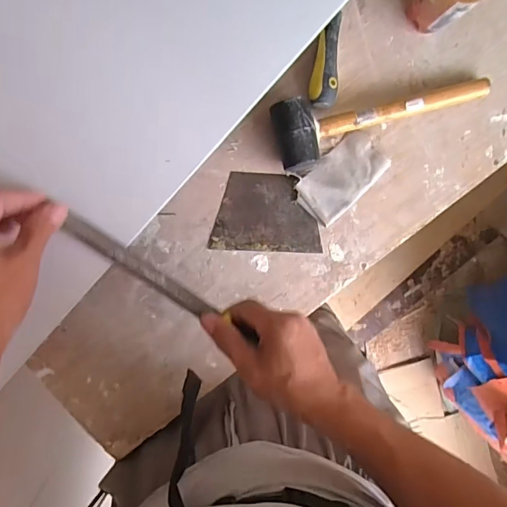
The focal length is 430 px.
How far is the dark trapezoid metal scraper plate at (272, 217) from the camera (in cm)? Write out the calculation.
Edges: (207, 242), (321, 242)
Actual span: about 14.5 cm
Apparent span = 321 - 207 = 114 px
Distance = focal length * actual span / apparent span = 430 * 14.5 / 114 = 54.7 cm
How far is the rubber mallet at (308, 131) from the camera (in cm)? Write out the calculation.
Edges: (277, 148), (488, 78)
Actual span: about 27.0 cm
Apparent span = sqrt((488 - 277)^2 + (148 - 78)^2) = 222 px
Distance = focal length * actual span / apparent span = 430 * 27.0 / 222 = 52.3 cm
